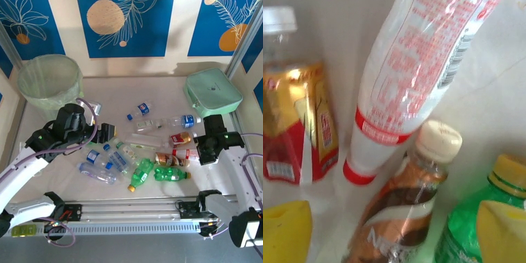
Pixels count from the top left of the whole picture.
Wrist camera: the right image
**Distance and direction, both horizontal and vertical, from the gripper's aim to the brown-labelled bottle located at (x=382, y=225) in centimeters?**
0.9 centimeters to the left, 9.2 centimeters down

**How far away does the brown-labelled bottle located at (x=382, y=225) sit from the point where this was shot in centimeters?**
20.4 centimeters

